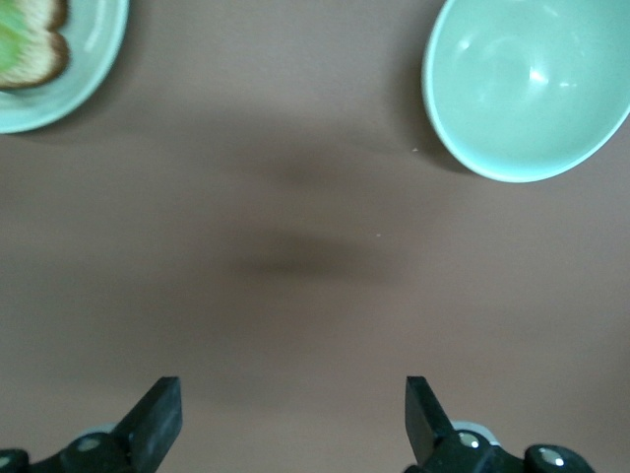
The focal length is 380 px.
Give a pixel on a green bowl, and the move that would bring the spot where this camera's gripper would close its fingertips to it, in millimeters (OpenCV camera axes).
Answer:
[533, 89], offset (158, -166, 96)

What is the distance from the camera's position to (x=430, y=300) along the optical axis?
13.22 inches

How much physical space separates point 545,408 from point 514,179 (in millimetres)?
281

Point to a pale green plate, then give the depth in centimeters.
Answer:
(89, 70), 24.5 centimeters

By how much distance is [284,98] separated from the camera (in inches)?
10.59

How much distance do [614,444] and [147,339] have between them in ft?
1.644

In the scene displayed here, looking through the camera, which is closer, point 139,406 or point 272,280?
point 139,406

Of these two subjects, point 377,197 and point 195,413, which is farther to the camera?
point 195,413

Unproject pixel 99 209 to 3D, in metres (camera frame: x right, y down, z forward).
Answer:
(-0.167, -0.024, 0.290)

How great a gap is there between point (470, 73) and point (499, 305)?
202 millimetres

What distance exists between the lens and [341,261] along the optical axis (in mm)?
317

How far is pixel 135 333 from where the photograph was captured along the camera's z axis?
0.331 m

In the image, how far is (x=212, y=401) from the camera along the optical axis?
1.188 feet

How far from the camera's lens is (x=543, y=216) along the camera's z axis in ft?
1.029

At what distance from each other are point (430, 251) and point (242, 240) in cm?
15.5

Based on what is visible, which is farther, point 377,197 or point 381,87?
point 377,197

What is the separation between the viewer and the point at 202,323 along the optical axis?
330mm

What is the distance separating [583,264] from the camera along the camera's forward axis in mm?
332

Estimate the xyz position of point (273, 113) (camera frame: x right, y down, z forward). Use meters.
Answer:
(-0.032, -0.091, 0.272)
